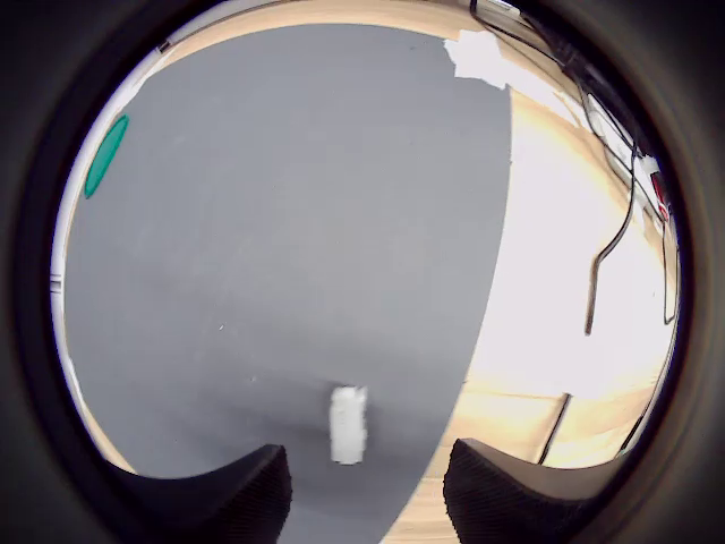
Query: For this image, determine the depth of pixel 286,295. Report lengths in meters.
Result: 0.121 m
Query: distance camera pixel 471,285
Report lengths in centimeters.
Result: 12.0 cm
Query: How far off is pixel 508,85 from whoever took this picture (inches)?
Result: 4.9 in
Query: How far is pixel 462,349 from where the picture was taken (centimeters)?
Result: 11.9 cm
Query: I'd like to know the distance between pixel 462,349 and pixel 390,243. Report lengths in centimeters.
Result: 5.0 cm
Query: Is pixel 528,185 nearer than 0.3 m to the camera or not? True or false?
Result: True
